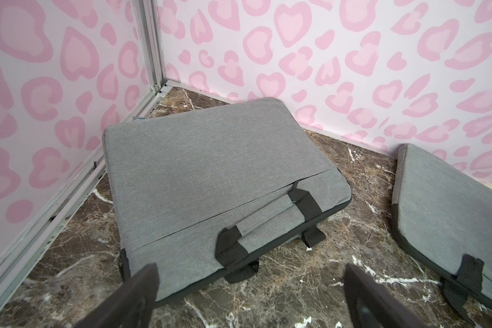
Q: In the left-right direction, how far is the grey laptop bag at [225, 183] from the fingers?
A: Lining my fingers up with the grey laptop bag at [225, 183] takes a sideways move of 1.6 inches to the left.
Q: Moving forward 5 inches along where it's aimed, does the hand stay short of the grey laptop bag at [225, 183]?
A: Yes.
